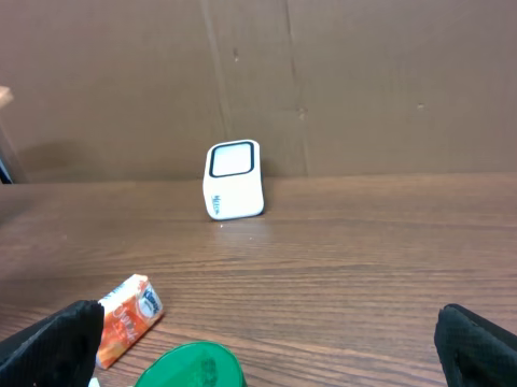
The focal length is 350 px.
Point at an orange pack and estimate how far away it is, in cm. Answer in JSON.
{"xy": [134, 307], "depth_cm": 33.6}
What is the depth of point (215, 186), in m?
0.526
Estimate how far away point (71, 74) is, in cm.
72.5
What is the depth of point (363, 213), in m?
0.499
